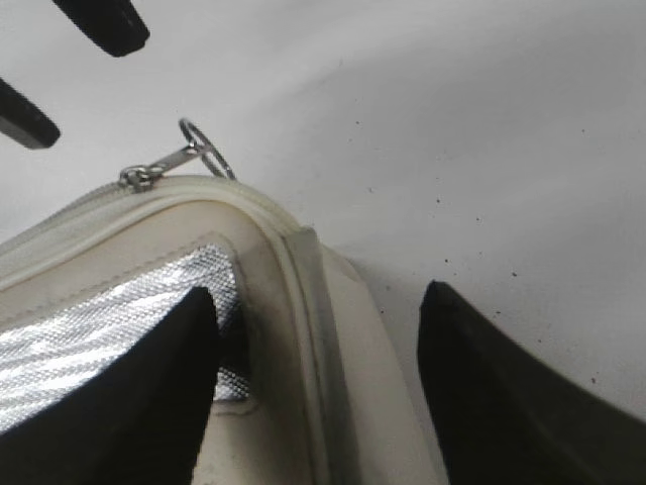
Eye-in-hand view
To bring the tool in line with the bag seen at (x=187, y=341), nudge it left.
